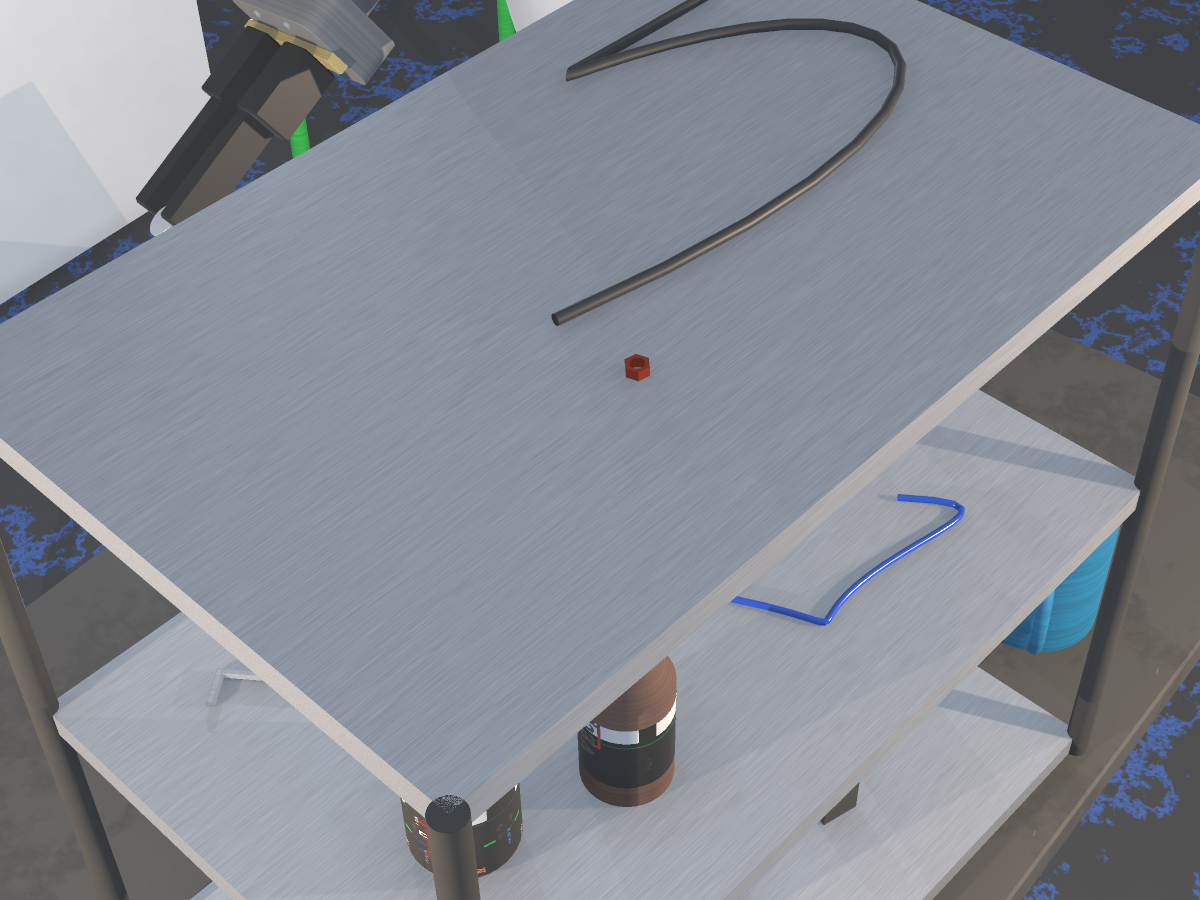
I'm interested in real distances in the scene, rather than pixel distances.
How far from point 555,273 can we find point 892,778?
488mm

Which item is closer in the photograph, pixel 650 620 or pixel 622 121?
pixel 650 620

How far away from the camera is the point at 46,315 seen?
769 millimetres

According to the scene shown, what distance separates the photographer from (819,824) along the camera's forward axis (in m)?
1.111

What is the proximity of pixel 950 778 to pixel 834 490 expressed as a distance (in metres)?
0.494

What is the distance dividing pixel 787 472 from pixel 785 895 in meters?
0.456

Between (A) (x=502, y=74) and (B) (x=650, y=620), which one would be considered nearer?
(B) (x=650, y=620)

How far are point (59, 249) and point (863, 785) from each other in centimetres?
206.5

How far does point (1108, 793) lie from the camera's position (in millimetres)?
2160

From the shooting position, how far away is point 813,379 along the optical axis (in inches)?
28.92

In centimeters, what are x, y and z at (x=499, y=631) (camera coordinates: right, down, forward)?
(-3.5, 6.3, 64.5)

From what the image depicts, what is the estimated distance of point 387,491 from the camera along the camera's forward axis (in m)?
0.694

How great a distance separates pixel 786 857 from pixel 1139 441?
1.519 feet

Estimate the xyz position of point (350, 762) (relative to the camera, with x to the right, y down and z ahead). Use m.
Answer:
(-0.118, 0.148, 0.877)

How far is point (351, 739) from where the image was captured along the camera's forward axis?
2.027 ft

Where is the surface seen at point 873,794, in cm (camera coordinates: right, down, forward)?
(16.7, 21.0, 112.6)

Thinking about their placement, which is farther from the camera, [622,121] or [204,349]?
[622,121]

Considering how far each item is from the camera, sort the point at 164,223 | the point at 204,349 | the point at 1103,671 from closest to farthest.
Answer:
the point at 204,349 < the point at 164,223 < the point at 1103,671

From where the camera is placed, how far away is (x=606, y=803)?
33.80 inches

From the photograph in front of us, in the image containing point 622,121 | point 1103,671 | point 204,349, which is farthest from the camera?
point 1103,671

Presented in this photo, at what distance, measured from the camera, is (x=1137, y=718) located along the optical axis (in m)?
1.182

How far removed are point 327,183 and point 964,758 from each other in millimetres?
561

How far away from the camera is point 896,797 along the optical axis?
3.688 ft
